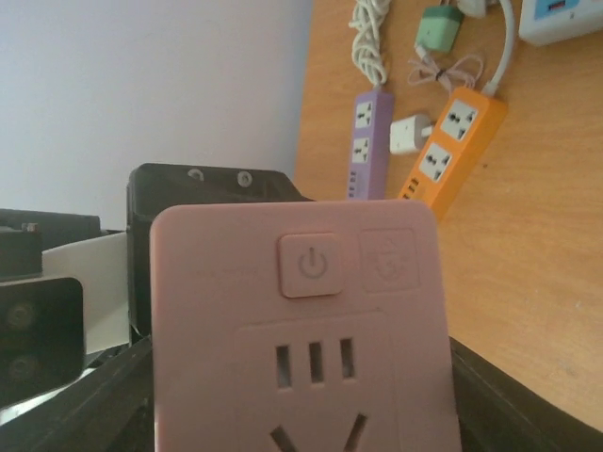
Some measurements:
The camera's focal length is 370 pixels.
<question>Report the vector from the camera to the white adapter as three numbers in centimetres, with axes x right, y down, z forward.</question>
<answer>(13.4, -10.7, 44.4)</answer>
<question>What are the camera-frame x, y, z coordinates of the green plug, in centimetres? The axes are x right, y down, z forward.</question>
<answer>(15.6, -21.8, 41.0)</answer>
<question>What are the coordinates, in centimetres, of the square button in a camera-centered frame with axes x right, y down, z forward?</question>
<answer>(0.3, 0.8, 7.4)</answer>
